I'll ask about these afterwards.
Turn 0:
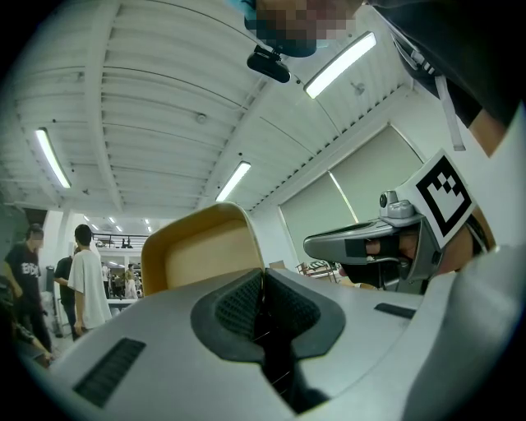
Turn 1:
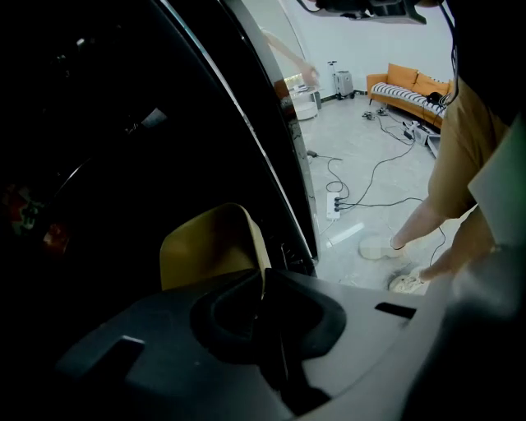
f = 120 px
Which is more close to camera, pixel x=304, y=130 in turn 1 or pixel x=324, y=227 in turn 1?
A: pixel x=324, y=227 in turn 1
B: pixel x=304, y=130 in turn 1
A
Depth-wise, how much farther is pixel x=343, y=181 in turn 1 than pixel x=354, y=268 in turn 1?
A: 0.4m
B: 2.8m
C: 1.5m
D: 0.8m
A
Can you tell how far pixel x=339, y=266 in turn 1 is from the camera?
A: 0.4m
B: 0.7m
B
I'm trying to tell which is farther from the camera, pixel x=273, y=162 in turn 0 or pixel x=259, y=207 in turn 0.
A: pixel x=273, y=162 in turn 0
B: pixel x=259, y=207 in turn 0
B
